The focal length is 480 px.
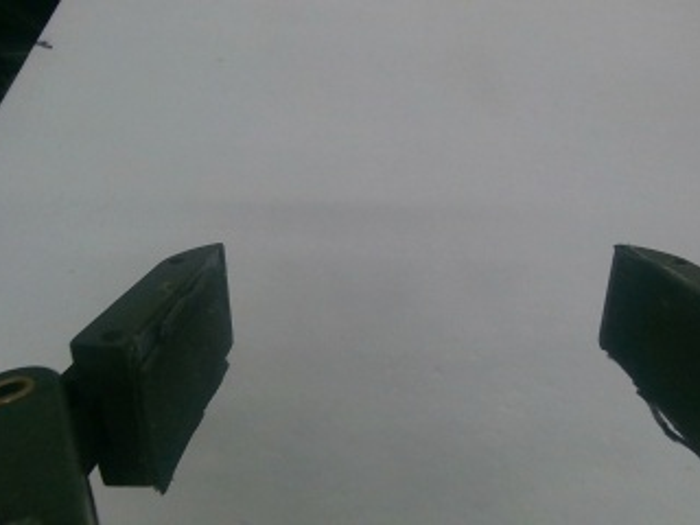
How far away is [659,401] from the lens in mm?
82

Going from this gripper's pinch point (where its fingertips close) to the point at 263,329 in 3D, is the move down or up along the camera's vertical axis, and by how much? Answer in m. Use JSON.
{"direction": "down", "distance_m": 0.018}

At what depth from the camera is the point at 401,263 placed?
0.163 metres

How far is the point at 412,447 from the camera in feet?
0.420

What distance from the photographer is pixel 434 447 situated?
12.8 cm

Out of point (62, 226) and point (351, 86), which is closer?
point (62, 226)

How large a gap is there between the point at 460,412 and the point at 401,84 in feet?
0.503

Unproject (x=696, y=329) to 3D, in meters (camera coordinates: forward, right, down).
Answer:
(0.074, 0.056, 0.011)

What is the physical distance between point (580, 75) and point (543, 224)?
0.111 meters

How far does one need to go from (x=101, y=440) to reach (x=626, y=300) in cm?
9.3

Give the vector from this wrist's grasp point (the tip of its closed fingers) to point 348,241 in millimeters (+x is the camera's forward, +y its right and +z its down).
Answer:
(56, -14, -9)

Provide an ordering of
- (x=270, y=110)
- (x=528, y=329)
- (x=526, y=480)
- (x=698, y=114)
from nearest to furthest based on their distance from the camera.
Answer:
(x=526, y=480) < (x=528, y=329) < (x=270, y=110) < (x=698, y=114)

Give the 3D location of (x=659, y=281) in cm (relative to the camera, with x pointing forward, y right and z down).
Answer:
(8.2, 5.5, 0.3)

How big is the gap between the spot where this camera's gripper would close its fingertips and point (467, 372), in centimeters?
4.8

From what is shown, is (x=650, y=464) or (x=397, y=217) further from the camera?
(x=397, y=217)

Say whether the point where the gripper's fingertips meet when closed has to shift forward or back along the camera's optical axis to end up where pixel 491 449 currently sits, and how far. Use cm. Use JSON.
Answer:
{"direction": "forward", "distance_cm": 1.8}

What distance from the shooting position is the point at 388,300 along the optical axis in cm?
15.4

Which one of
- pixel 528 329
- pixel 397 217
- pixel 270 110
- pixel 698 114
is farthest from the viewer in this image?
pixel 698 114

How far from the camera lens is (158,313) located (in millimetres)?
71

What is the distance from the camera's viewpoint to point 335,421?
0.131m

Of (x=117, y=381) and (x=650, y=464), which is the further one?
(x=650, y=464)

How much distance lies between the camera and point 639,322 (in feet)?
0.283

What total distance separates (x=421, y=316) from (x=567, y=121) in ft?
0.427

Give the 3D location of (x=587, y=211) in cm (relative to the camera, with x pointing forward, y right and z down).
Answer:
(18.4, 9.4, -2.0)

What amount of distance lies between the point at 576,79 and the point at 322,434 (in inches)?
8.40

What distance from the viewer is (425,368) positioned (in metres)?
0.141

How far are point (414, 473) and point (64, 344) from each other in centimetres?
10.6
